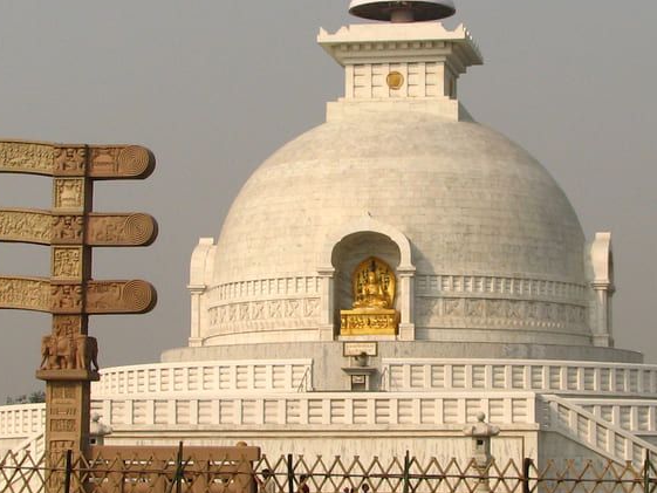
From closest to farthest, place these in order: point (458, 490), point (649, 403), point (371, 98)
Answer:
point (458, 490)
point (649, 403)
point (371, 98)

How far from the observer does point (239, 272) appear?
44.6 meters

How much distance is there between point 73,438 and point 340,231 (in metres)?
16.9

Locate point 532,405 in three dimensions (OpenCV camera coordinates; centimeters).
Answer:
(420, 328, 3401)

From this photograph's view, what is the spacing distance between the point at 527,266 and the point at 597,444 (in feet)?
28.3

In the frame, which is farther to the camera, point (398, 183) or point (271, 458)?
point (398, 183)

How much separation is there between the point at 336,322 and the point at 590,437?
9186 millimetres

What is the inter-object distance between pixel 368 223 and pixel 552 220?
17.9 ft

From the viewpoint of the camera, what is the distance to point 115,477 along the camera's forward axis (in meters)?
25.6

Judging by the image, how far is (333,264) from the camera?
42.3m

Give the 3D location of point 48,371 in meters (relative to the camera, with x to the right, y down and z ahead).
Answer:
(-4.38, 1.96, 26.27)

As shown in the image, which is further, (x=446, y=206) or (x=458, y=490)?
(x=446, y=206)

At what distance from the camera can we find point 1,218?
27.2m

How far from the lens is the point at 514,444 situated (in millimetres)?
33569

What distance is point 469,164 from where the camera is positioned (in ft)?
144

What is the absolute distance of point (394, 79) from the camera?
46.7 metres

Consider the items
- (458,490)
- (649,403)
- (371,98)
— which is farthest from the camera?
(371,98)

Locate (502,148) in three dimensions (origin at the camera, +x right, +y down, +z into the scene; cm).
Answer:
(479, -270, 4526)

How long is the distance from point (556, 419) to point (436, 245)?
856 cm

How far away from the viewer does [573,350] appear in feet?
137

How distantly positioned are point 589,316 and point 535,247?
9.44ft

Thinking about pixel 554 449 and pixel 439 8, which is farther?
pixel 439 8

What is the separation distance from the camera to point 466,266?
1670 inches
